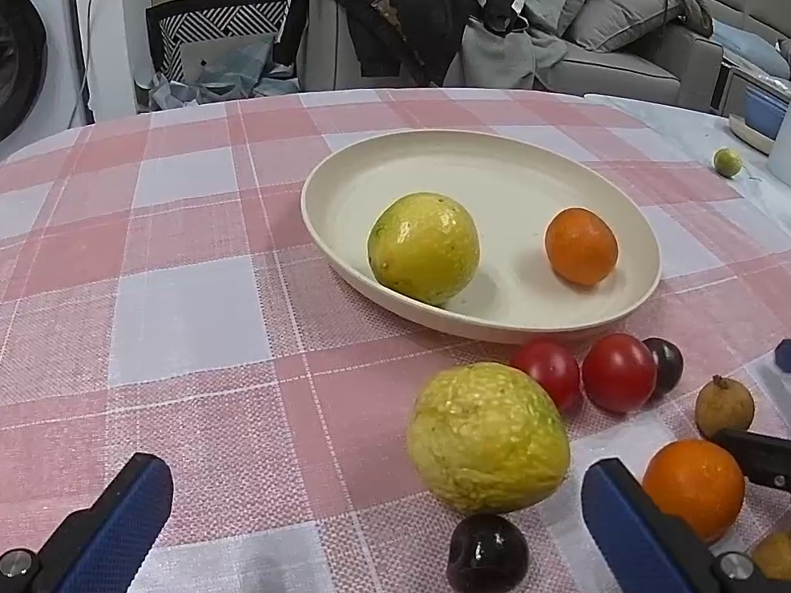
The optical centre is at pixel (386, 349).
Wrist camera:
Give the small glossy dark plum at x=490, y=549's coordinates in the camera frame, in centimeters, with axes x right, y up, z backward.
(3.2, -6.5, -12.5)
